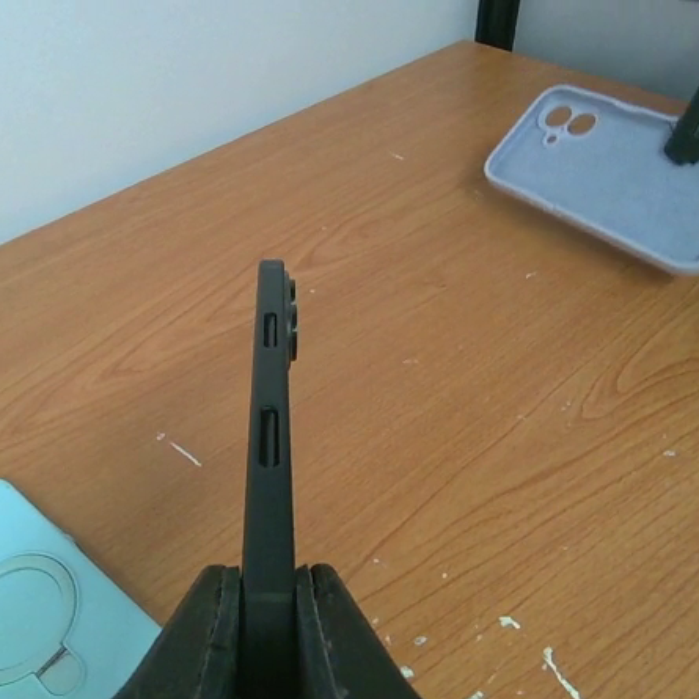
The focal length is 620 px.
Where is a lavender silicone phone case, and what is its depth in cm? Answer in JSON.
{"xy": [618, 181], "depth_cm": 36.0}
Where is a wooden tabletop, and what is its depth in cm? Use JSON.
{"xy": [468, 456], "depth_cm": 29.4}
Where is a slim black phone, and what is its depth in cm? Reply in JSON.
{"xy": [272, 424], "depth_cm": 11.0}
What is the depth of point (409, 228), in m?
0.424
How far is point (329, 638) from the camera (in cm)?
6.7
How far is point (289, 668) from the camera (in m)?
0.080
